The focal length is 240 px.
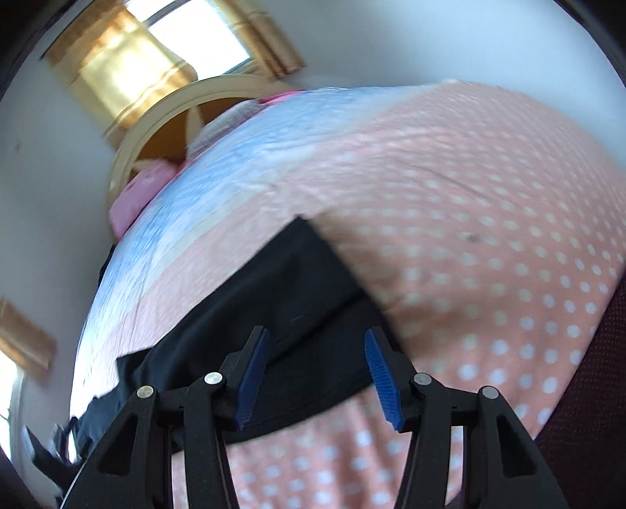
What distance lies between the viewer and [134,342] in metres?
0.30

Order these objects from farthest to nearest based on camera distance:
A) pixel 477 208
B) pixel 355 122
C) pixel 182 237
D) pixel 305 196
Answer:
pixel 182 237
pixel 355 122
pixel 305 196
pixel 477 208

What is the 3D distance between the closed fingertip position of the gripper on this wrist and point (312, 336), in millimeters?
33

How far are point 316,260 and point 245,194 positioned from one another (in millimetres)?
267

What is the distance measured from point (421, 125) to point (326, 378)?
0.33 m

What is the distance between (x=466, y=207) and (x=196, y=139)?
5.395ft

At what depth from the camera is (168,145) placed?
135.7cm

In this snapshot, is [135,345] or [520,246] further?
[135,345]

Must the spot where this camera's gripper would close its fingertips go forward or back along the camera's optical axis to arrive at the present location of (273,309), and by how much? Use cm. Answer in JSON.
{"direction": "forward", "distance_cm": 5.0}

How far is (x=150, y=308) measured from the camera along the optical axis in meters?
0.34

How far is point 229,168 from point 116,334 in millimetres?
506

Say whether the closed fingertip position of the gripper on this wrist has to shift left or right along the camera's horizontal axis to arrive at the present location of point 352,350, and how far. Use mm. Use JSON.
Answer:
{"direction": "right", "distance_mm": 23}

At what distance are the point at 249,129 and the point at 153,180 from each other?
764mm

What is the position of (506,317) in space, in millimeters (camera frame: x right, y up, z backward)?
(120, -30, -114)

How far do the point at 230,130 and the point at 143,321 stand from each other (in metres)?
1.27

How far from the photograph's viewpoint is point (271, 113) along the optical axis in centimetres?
91.0

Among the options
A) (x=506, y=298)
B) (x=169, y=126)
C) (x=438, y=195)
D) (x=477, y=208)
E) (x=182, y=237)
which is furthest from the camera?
(x=169, y=126)

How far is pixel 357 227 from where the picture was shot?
21.1cm

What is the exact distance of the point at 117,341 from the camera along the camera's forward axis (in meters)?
0.36

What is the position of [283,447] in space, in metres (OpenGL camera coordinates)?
(-0.024, -0.130, -0.139)

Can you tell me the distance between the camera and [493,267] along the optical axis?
133 millimetres

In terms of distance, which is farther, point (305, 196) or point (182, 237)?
point (182, 237)

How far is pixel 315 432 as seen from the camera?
5.42 inches

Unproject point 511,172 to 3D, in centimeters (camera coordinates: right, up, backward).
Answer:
(18.2, 9.0, -15.4)

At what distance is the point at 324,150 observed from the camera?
0.34 m

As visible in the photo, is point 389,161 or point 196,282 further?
point 196,282

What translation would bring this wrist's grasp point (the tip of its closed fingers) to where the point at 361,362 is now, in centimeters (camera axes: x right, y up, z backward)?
(2.8, -2.3, -1.5)
